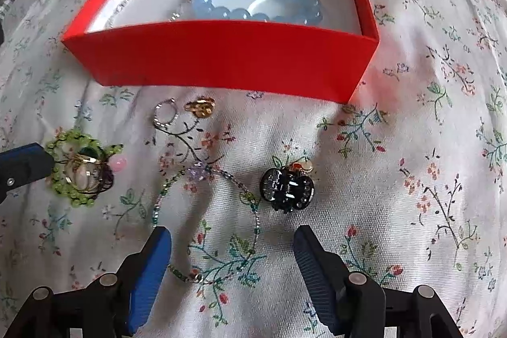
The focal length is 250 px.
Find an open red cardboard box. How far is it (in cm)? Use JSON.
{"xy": [228, 55], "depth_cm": 11.8}
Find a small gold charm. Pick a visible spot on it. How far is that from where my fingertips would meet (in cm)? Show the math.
Where the fingertips would meet: pixel (235, 235), depth ≈ 12.9 cm
Small gold charm: pixel (201, 106), depth ≈ 14.7 cm
Ahead = object depth - fingertip depth = 14.7 - 12.9 = 1.8 cm
Right of the fingertips ≈ -2.0 cm
Down from the fingertips ≈ -7.3 cm
Straight-line distance = sqrt(ahead^2 + right^2 + down^2) = sqrt(1.8^2 + (-2.0)^2 + (-7.3)^2) = 7.8 cm
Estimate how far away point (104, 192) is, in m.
0.144
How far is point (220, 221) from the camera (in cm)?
12.8
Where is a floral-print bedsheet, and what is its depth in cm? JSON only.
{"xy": [414, 190], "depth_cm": 11.2}
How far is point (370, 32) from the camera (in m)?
0.093
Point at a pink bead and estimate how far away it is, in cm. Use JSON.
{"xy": [120, 163], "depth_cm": 14.8}
